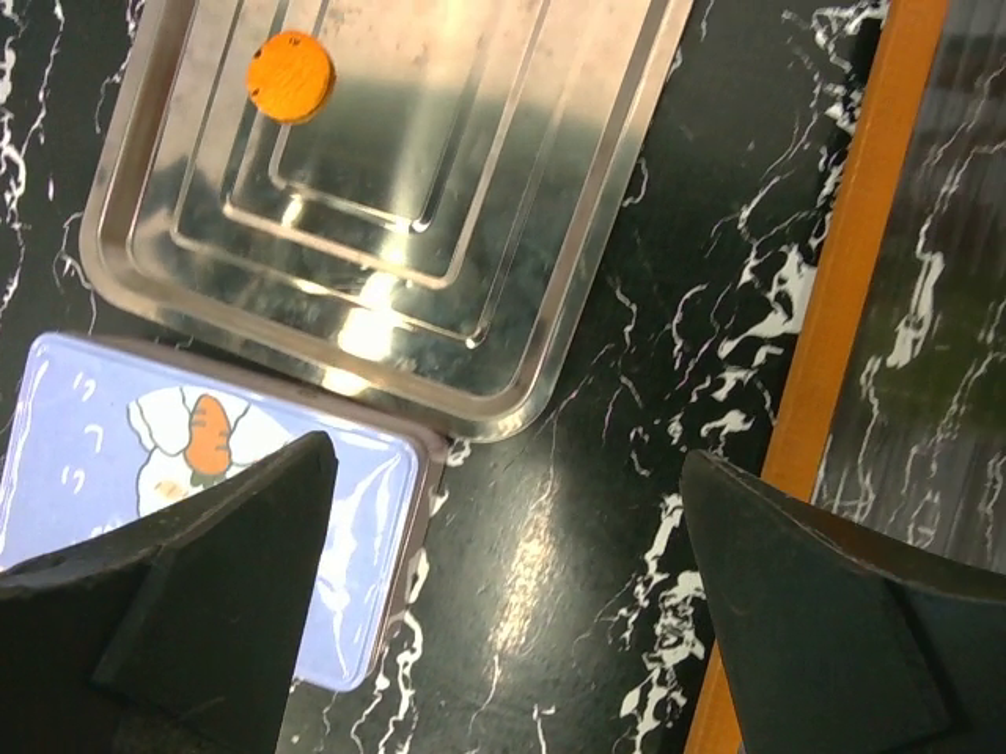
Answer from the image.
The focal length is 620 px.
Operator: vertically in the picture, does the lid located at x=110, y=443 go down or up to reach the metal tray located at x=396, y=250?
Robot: Up
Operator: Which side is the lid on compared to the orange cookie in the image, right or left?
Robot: Left
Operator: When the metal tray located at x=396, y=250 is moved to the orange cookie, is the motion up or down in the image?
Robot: Up
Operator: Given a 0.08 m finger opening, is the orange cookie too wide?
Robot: No
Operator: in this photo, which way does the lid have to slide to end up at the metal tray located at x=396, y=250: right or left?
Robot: Right
